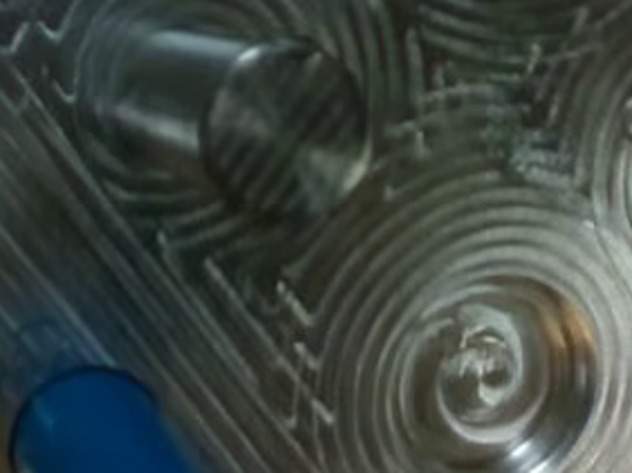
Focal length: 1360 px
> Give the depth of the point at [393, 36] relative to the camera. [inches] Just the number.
6.7
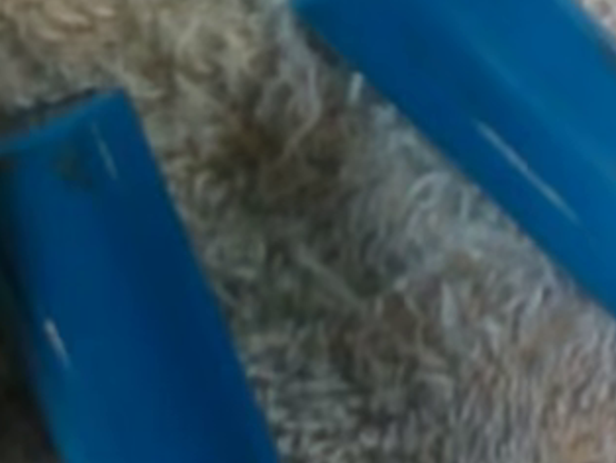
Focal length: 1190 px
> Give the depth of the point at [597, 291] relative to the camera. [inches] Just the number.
4.5
